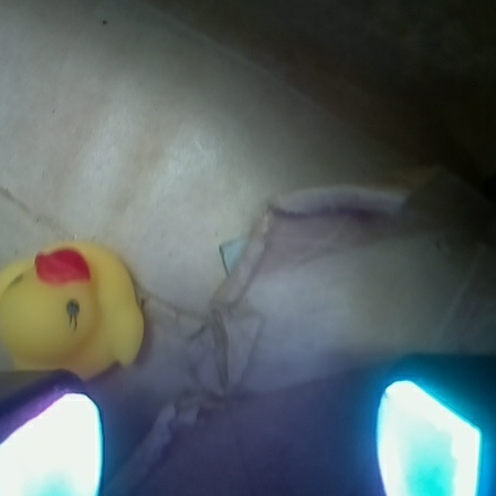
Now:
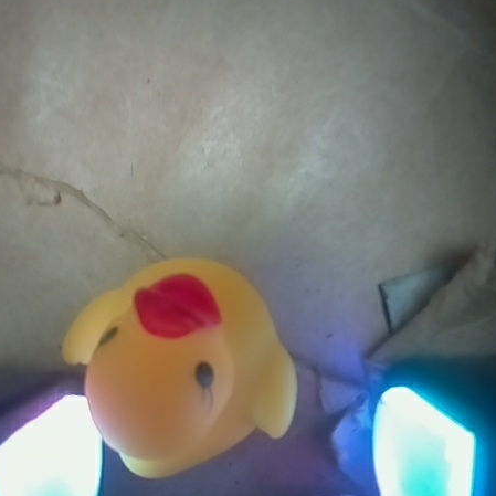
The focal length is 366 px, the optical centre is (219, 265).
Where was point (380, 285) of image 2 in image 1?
[220, 246]
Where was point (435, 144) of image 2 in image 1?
[252, 148]
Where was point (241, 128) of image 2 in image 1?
[119, 142]
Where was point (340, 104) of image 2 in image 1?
[186, 124]
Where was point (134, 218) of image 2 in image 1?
[45, 207]
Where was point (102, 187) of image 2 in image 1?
[21, 186]
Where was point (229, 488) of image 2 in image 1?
[122, 399]
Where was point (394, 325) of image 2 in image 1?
[230, 273]
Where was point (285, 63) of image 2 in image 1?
[148, 97]
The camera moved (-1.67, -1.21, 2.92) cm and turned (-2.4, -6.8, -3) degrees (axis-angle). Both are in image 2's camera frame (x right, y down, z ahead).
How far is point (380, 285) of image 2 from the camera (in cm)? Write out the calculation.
Same point in image 1: (220, 246)
Lens distortion: small
With the camera's turn undone = (220, 246) rotated by (2.4, 6.8, 3) degrees = (265, 232)
Parallax in x = 265 - 380 = -115 px
Pixels from centre = 265 - 219 = 46 px
Depth = (focal length × move right - pixels from centre × move ahead) / parallax = (366 × (-1.67) - 46 × 2.92) / (-115) = (-611.22 - 134.32) / (-115) = -745.54 / (-115) = 6.5 cm
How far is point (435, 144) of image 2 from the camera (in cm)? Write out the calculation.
Same point in image 1: (252, 148)
Lens distortion: too large to triangulate
Depth ≈ 6.2 cm
